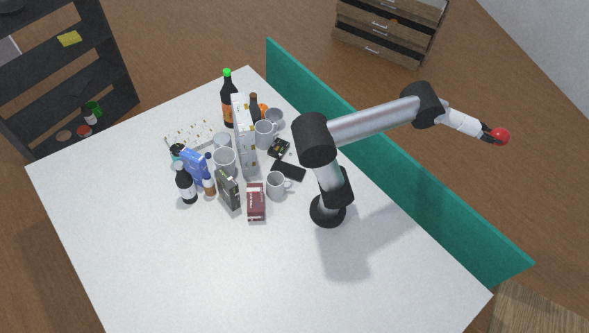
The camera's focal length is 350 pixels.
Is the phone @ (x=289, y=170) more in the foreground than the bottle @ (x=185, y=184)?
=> Nope.
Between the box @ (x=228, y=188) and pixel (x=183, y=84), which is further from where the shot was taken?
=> I think pixel (x=183, y=84).
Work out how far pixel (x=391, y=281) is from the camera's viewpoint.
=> The depth is 1.25 meters.
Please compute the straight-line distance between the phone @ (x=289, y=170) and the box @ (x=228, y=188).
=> Around 0.33 meters.
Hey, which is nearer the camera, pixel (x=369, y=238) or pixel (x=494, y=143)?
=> I'd say pixel (x=494, y=143).
